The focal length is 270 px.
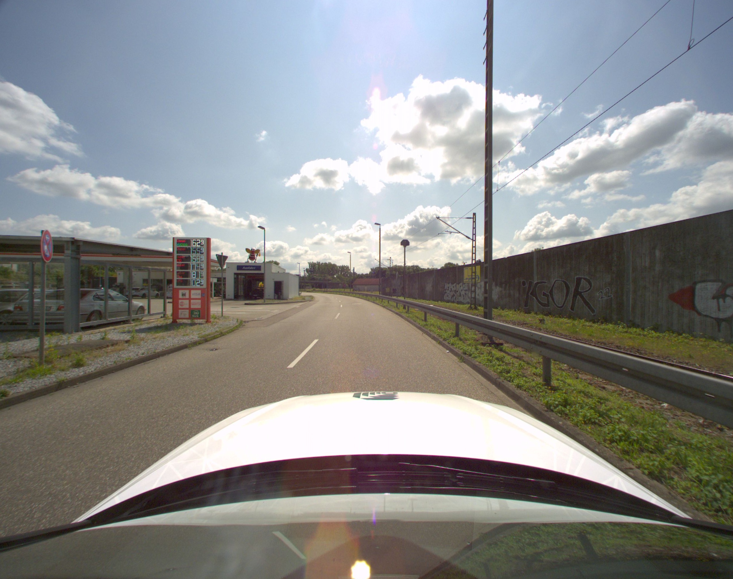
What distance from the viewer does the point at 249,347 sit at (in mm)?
7417

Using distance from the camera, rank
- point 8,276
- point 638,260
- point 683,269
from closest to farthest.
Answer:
1. point 683,269
2. point 638,260
3. point 8,276

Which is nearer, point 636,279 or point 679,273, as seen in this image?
point 679,273

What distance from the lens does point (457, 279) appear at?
96.7 feet

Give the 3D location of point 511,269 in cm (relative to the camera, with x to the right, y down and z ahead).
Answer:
(1036, -131, 2023)

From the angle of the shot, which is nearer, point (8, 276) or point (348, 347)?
point (348, 347)

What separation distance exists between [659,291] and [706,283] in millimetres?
1418

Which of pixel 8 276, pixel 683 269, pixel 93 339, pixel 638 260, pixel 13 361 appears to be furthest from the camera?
pixel 8 276

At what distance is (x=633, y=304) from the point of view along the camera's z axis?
11344 mm

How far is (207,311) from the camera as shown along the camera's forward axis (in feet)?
37.8

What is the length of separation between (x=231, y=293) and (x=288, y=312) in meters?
18.7

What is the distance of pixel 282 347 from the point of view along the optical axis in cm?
738

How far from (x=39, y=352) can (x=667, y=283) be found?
18497 millimetres

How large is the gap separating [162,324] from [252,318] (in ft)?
14.8

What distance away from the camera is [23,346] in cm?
613

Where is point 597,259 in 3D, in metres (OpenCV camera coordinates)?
(10.77, -1.32, 13.07)

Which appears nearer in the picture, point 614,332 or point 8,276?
point 614,332

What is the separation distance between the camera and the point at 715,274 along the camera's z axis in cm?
873

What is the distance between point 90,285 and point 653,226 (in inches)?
3612

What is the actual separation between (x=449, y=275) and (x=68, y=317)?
96.2 ft

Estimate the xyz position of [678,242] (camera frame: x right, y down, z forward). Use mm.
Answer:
(10935, -1582, 9778)

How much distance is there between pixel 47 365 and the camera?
16.4ft

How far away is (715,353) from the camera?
668 cm
